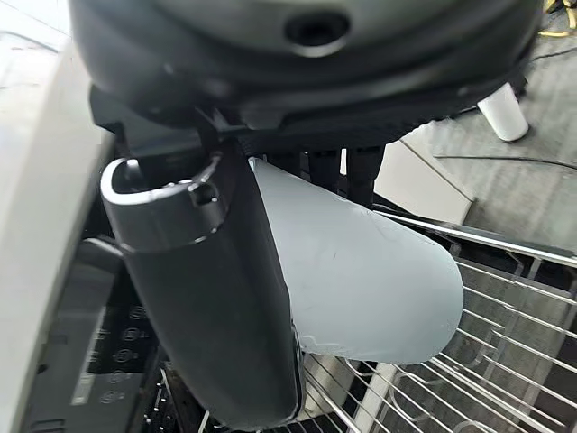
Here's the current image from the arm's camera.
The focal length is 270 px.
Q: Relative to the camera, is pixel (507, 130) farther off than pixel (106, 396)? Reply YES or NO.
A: YES
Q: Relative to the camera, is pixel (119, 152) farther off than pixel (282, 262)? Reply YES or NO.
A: YES
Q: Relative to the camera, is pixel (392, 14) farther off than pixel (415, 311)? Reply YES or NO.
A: NO
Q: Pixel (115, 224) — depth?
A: Approx. 5.1 cm
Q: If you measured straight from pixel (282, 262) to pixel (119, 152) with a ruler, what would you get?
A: Approx. 17.7 cm
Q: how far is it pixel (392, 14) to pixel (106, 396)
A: Approx. 34.1 cm
